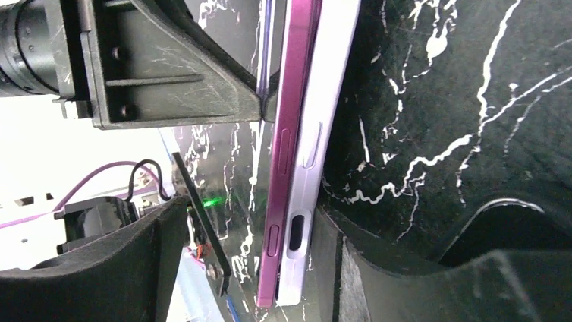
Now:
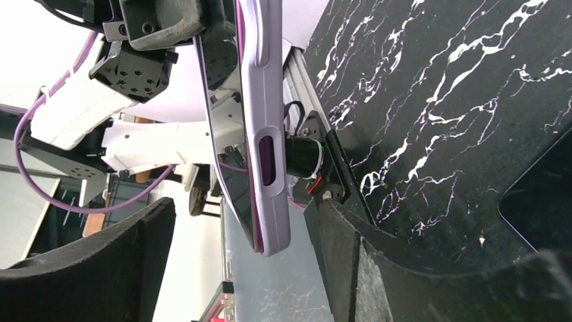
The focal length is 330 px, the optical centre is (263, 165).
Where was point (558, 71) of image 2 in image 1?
[359, 195]
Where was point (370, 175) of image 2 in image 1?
[235, 258]
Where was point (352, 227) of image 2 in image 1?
on the gripper
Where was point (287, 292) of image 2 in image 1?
out of view
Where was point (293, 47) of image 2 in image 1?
hidden
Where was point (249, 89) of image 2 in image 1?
moved
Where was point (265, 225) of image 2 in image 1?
moved
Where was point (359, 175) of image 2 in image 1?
[228, 252]
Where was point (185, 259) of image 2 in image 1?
hidden
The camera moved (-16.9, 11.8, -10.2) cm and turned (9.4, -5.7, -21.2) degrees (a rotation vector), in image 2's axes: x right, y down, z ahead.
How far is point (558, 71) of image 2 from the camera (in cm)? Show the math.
Match in image 1: (359, 195)
Lens distortion: small
Corrected for the turn = (359, 195) rotated by (-9.4, 5.7, 21.2) degrees = (370, 294)
Parallax in y = 294 - 71 = 223 px
Pixels from centre = 294 - 165 = 129 px
Depth = (focal length · move down - pixels from centre · move ahead) / parallax = (330 · 11.8 - 129 · (-10.2)) / 223 = (3894 - (-1315.8)) / 223 = 5209.8 / 223 = 23.4 cm
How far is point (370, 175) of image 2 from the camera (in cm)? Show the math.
Match in image 1: (235, 258)
Lens distortion: small
Corrected for the turn = (235, 258) rotated by (-9.4, 5.7, 21.2) degrees = (223, 306)
Parallax in x = 223 - 370 = -147 px
Pixels from centre = 223 - 263 = -40 px
Depth = (focal length · move right - pixels from centre · move ahead) / parallax = (330 · (-16.9) - (-40) · (-10.2)) / (-147) = (-5577 - 408) / (-147) = -5985 / (-147) = 40.7 cm
